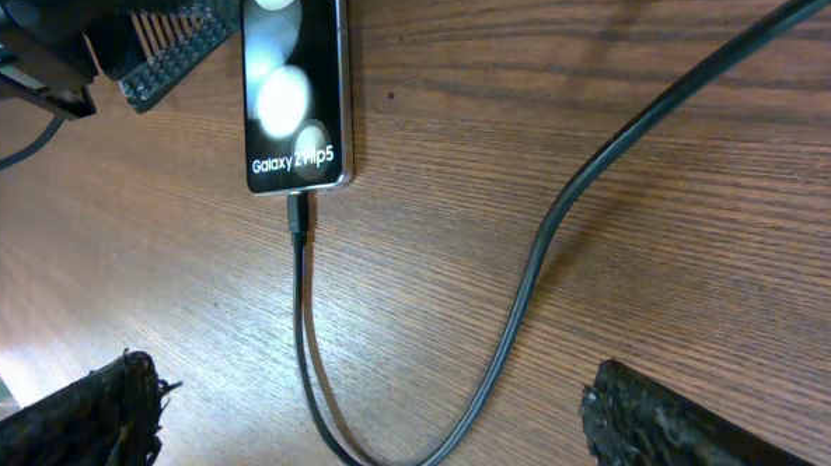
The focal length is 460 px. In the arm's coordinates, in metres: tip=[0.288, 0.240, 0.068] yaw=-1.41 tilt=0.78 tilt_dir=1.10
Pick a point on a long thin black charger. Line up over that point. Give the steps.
Long thin black charger: at (805, 10)
Spot straight below the gripper: (520, 315)
Offset right in the picture ~ 0.070 m
Offset up in the picture ~ 0.081 m
Picture right, in the arm's axes = (cos(yaw), sin(yaw)) = (cos(-1.41), sin(-1.41)) = (0.160, -0.987)
Picture up, in the arm's axes = (-sin(yaw), cos(yaw)) = (0.987, 0.160)
Move = offset right * picture right + offset up * picture up = 0.070 * (0.160, -0.987) + 0.081 * (0.987, 0.160) = (0.091, -0.056) m
Target = tip + move = (0.288, 0.240) + (0.091, -0.056) = (0.379, 0.184) m
Length of the move = sqrt(0.091**2 + (-0.056)**2) = 0.107 m
Lined up already (within 0.02 m)? 0.107 >= 0.02, so no
